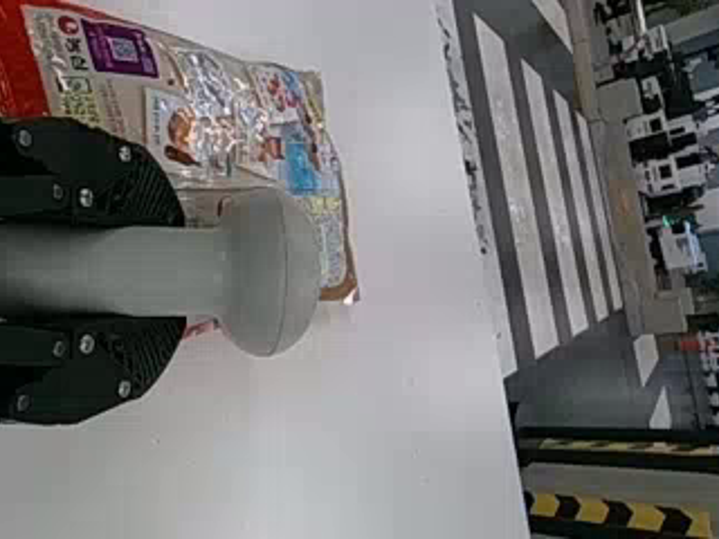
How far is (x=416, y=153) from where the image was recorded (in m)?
0.53

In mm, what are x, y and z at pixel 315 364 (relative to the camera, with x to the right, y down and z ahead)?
(-32, 68, 348)

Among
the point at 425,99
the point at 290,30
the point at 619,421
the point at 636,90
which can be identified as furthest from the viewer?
the point at 636,90

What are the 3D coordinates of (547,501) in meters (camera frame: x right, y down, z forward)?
(0.808, 1.008, 2.142)

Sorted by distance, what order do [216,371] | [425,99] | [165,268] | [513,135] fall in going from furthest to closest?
1. [513,135]
2. [425,99]
3. [216,371]
4. [165,268]

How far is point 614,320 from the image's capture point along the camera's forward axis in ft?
17.14

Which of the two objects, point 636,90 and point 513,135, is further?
point 636,90

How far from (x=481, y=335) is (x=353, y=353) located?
0.806 ft

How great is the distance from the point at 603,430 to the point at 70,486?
2.61 m

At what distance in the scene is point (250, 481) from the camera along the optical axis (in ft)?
0.94

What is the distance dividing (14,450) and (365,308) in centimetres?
26.1

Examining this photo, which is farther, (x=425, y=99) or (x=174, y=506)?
(x=425, y=99)

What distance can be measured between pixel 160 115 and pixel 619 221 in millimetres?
6892

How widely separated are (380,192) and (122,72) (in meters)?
0.28

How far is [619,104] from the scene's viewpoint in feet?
19.63

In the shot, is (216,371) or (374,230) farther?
(374,230)

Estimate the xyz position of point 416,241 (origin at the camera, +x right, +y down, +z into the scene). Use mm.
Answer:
(57, -28, 496)

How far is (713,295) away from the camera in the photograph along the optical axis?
1214.8cm

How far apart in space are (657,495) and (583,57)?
214.08 inches

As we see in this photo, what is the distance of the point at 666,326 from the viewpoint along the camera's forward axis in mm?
5737

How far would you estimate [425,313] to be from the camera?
0.48 meters

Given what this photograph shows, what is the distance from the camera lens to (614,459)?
197.4 cm

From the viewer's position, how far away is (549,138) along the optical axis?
424.3 cm
